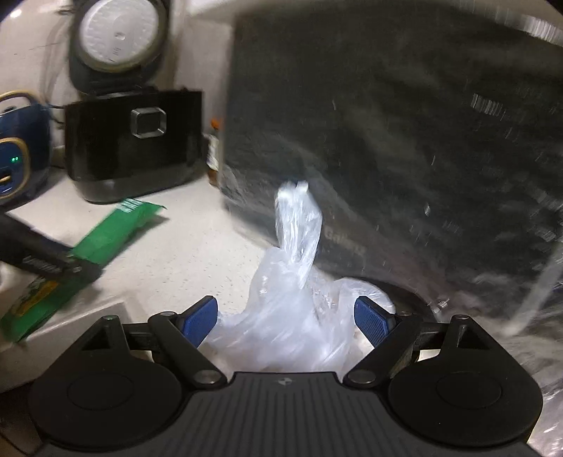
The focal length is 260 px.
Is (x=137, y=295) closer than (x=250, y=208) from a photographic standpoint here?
Yes

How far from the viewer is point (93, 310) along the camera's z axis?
18.0cm

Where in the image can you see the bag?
(299, 281)

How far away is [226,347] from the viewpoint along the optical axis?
161 mm

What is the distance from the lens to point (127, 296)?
208 mm

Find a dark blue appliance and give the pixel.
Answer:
[21,148]

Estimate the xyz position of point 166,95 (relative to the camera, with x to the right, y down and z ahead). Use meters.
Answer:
(-0.171, -0.202, 0.312)

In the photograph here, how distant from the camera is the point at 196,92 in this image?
362 millimetres

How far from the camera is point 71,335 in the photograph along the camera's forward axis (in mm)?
163

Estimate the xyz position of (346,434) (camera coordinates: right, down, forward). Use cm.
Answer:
(1.2, 3.9, 3.8)

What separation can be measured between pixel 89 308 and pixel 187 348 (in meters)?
0.195

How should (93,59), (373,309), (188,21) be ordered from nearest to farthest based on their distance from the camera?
1. (373,309)
2. (93,59)
3. (188,21)

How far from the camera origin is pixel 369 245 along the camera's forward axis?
200mm

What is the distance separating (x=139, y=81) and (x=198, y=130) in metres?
0.296

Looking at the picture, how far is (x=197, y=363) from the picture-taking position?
59 mm

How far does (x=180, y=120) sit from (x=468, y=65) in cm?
38.5

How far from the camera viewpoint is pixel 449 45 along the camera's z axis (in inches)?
3.12

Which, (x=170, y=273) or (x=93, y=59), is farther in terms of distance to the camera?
(x=93, y=59)

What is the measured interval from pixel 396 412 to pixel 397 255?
0.157 metres
